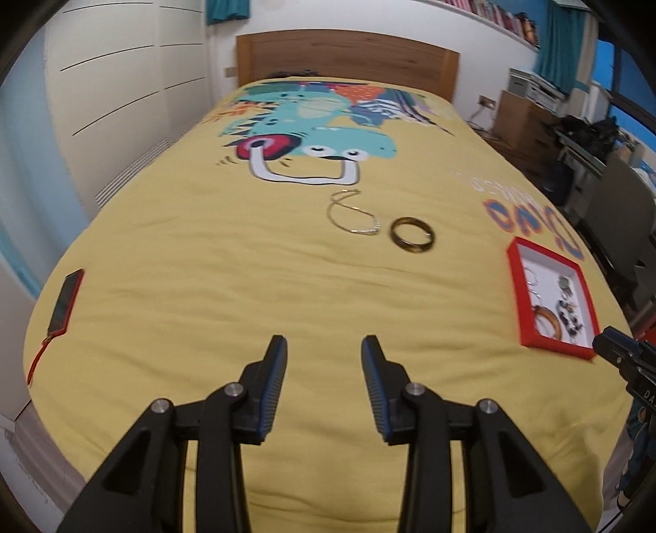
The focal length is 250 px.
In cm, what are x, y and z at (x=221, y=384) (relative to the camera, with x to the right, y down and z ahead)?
(-11.4, 12.0, 24.4)

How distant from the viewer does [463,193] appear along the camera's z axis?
500 millimetres

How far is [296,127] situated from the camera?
2.453ft

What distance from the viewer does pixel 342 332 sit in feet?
0.952

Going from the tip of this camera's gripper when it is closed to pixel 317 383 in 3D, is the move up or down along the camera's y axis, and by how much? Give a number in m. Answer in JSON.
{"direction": "down", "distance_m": 0.079}

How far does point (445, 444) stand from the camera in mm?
52

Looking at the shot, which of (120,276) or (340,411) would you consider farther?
(120,276)

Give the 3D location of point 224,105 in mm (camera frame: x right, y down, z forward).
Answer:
(-554, -948, 1082)

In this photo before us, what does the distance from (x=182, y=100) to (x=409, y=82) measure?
1536 millimetres

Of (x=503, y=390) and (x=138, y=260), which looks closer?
(x=503, y=390)

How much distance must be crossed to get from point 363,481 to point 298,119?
1.035 meters

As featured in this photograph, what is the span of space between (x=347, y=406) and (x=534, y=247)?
0.443 metres

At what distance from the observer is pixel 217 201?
456 millimetres

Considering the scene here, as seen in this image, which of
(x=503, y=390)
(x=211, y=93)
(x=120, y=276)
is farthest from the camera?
(x=211, y=93)

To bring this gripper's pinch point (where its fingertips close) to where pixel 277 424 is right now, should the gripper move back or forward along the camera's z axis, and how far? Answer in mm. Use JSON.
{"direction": "forward", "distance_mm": 91}

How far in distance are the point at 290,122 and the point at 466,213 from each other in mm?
683

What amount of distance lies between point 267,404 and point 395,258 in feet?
1.043

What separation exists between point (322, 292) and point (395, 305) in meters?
0.096

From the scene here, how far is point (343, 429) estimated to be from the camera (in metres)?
0.219

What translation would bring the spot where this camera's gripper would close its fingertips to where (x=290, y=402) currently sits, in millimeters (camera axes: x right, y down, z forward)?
(-35, 96, 106)

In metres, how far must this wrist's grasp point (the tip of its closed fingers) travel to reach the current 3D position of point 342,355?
0.153

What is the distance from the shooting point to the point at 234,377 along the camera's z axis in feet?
0.821

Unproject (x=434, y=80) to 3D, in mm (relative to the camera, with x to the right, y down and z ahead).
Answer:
(787, -1408, 1272)

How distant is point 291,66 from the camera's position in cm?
129.4

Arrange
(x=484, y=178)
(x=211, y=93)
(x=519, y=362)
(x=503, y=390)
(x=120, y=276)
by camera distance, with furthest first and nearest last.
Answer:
(x=211, y=93)
(x=484, y=178)
(x=120, y=276)
(x=519, y=362)
(x=503, y=390)

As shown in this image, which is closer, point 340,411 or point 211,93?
point 340,411

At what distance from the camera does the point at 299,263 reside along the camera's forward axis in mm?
353
